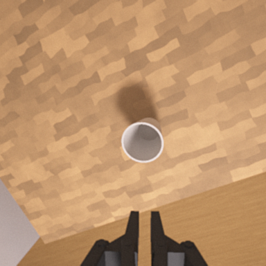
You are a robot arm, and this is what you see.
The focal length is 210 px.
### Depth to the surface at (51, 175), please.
54.6 centimetres

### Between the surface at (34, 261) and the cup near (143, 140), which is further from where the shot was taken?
the surface at (34, 261)

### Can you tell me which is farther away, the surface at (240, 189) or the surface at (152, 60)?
the surface at (240, 189)

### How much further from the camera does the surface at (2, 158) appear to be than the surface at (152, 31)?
16.2 centimetres

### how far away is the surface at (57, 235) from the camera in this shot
60.3 centimetres

